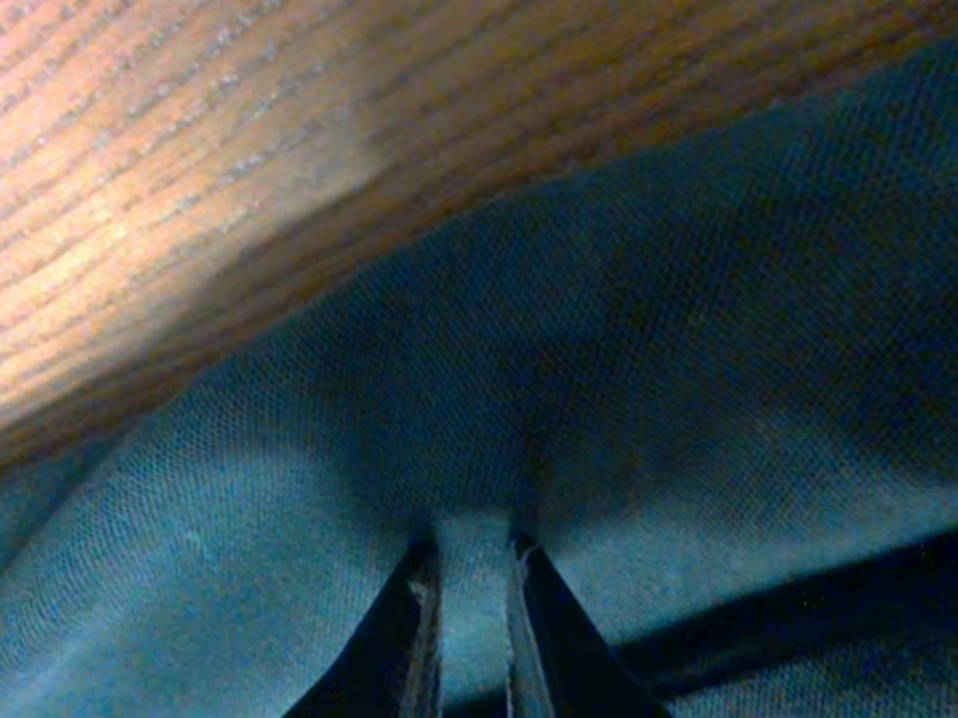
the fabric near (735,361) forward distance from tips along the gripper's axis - 1 cm
